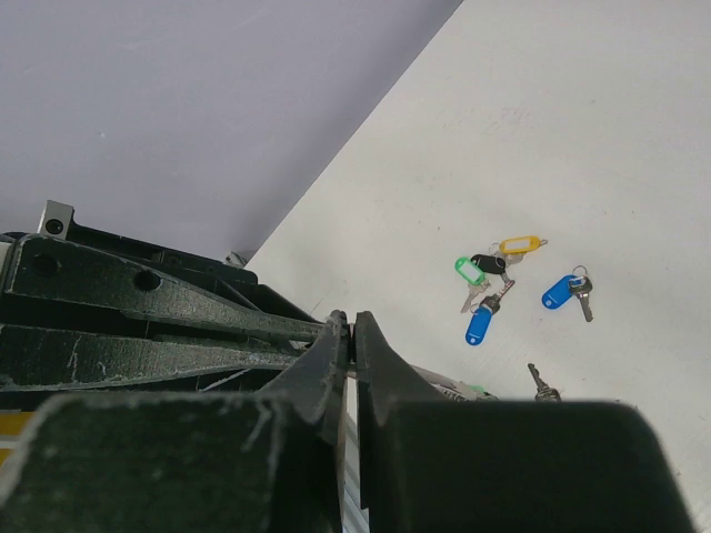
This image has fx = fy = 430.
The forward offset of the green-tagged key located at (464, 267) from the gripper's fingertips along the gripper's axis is 282 millimetres.
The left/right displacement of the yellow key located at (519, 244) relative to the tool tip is 203 millimetres right.
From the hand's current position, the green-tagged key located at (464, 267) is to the right.
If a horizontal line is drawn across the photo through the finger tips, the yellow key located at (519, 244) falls above it.
